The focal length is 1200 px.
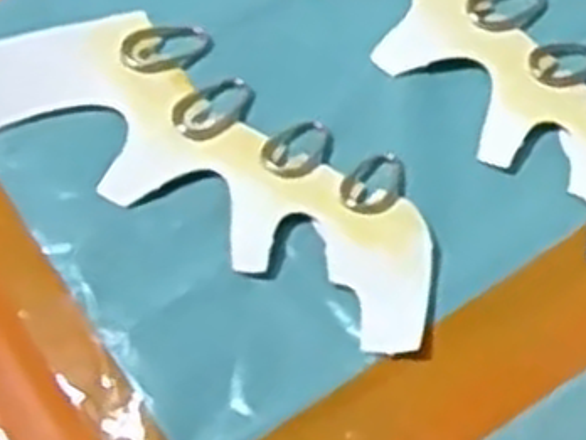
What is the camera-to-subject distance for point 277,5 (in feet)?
1.588

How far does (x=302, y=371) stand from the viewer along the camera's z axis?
40.4 centimetres

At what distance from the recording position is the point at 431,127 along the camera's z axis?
1.474 ft

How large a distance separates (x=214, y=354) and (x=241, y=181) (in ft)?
0.226

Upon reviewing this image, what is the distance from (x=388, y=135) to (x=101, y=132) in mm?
107

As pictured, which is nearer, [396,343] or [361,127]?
[396,343]

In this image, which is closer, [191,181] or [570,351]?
[570,351]

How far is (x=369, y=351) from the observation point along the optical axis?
40.3 cm

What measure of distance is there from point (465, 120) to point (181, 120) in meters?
0.107

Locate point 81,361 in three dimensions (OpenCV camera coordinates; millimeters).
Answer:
(-73, 49, 414)

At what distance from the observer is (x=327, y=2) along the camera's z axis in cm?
48.1

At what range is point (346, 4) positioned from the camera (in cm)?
47.9

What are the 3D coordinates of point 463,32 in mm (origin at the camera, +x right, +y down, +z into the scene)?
(66, -72, 468)

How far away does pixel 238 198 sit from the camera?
0.438 m

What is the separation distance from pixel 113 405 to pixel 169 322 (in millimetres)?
34

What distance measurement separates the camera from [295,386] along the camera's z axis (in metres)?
0.402

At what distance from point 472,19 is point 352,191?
3.56 inches

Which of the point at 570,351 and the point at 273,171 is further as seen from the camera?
the point at 273,171

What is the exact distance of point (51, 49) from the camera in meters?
0.473

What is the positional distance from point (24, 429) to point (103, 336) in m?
0.041

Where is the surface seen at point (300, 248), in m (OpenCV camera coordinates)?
(0.003, 0.010, 0.425)
